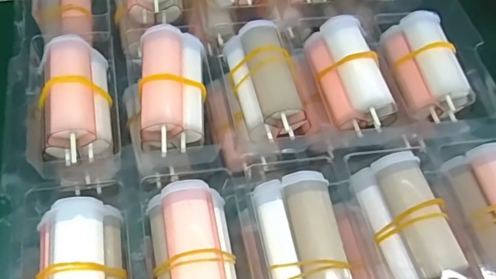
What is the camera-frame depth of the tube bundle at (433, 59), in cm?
26.9
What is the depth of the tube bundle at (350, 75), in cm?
25.7
